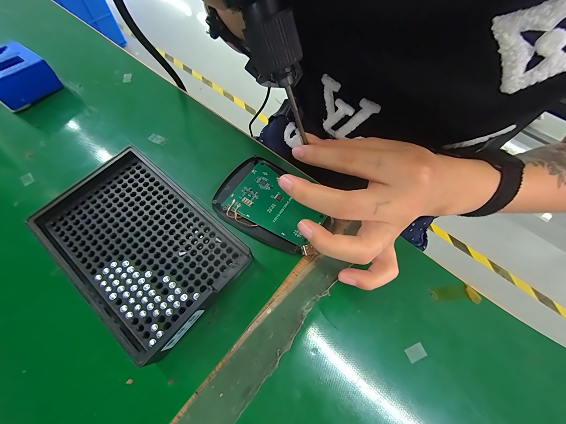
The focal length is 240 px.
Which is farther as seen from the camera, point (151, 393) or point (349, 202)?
point (151, 393)

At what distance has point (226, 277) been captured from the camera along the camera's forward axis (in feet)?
0.546

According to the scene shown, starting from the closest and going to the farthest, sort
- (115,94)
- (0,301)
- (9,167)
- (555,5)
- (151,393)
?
(555,5) → (151,393) → (0,301) → (9,167) → (115,94)

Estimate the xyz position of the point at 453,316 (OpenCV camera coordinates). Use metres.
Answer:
(0.118, 0.073, 0.169)

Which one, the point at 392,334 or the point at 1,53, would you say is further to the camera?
the point at 1,53

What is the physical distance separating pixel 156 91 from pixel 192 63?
52.75 inches

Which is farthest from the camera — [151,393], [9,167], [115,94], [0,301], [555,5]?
[115,94]

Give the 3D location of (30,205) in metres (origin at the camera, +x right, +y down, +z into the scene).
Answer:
(-0.209, -0.005, 0.202)

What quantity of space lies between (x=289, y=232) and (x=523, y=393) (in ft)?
0.581

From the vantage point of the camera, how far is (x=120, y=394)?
151mm

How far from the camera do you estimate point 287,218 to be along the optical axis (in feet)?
0.636

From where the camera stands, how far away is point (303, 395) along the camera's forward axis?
149mm

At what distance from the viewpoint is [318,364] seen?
15.6 centimetres

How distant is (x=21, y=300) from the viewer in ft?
0.570

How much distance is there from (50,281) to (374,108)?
29.5 cm

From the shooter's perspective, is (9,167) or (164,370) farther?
(9,167)

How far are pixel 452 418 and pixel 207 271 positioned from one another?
0.578ft

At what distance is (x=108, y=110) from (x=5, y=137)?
0.307 ft

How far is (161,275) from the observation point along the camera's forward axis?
0.167m

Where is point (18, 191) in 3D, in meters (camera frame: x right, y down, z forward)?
(-0.226, -0.017, 0.208)

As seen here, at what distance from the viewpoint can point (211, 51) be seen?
136.7cm

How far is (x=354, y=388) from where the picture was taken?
0.495ft

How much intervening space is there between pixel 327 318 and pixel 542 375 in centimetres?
13.6
